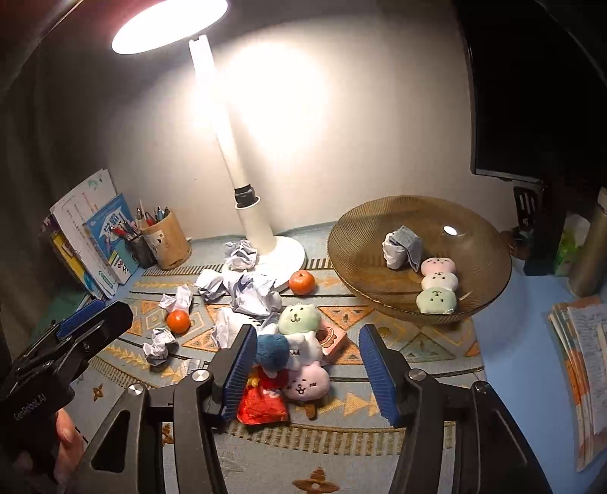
1. Of point (271, 257) and point (431, 279), which one is farther from the camera?
point (271, 257)
2. Between point (123, 152) and point (285, 360), what's closest to the camera?
point (285, 360)
3. Give me the range from the camera to point (138, 252). I need it in inches.
20
4. Point (285, 360) from point (313, 211), distance, in inches?
12
5. I'd like the distance from the camera to point (187, 137). I need it in inches.
15
